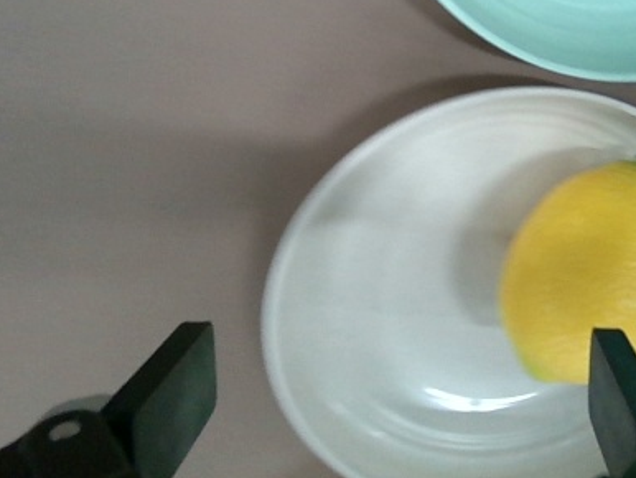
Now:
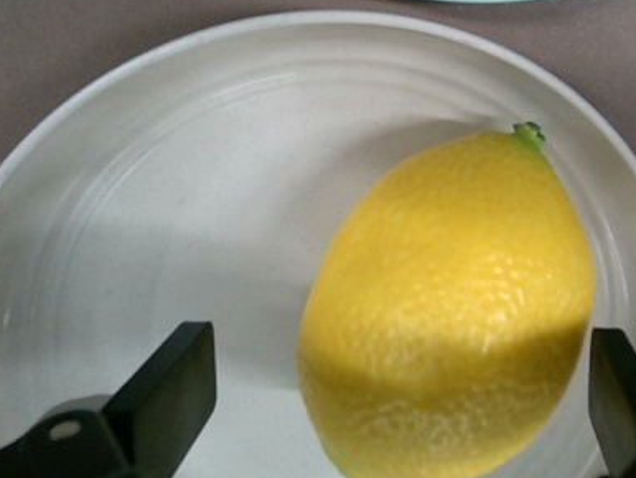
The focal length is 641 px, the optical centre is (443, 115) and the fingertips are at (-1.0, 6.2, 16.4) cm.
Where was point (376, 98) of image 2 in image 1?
[541, 133]
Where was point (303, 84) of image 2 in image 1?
[496, 125]
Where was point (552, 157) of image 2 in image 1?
out of view
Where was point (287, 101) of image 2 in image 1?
[483, 136]
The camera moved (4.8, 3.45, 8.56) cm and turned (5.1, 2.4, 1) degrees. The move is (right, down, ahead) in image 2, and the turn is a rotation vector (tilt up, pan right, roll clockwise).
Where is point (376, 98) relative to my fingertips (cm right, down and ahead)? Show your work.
In image 1: (541, 133)
Lens distortion: small
Corrected for the turn = (541, 133) rotated by (-5.1, -2.4, -1) degrees = (515, 189)
Parallax in x = 515 - 376 = 139 px
Pixels from centre = 515 - 443 = 72 px
Depth = (focal length * move right - pixels from centre * move ahead) / parallax = (641 * 4.8 - 72 * 8.56) / 139 = (3076.8 - 616.32) / 139 = 2460.48 / 139 = 17.7 cm
Right of the camera = (x - centre x) * depth / focal length = (376 - 443) * 17.7 / 641 = -1.9 cm
Down from the camera = (y - centre y) * depth / focal length = (98 - 115) * 17.7 / 641 = -0.5 cm
Offset = (right, down, depth) - fingertips = (-1.9, -0.5, 17.7) - (-1.0, 6.2, 16.4) = (-0.9, -6.7, 1.3) cm
Is that point where the fingertips would close? no
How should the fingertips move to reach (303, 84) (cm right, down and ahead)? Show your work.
In image 1: (496, 125)
Lens distortion: small
Corrected for the turn = (496, 125) rotated by (-5.1, -2.4, -1) degrees = (470, 182)
Parallax in x = 470 - 303 = 167 px
Pixels from centre = 470 - 443 = 27 px
Depth = (focal length * move right - pixels from centre * move ahead) / parallax = (641 * 4.8 - 27 * 8.56) / 167 = (3076.8 - 231.12) / 167 = 2845.68 / 167 = 17.0 cm
Right of the camera = (x - centre x) * depth / focal length = (303 - 443) * 17.0 / 641 = -3.7 cm
Down from the camera = (y - centre y) * depth / focal length = (84 - 115) * 17.0 / 641 = -0.8 cm
Offset = (right, down, depth) - fingertips = (-3.7, -0.8, 17.0) - (-1.0, 6.2, 16.4) = (-2.7, -7.0, 0.6) cm
Is that point where the fingertips would close? no
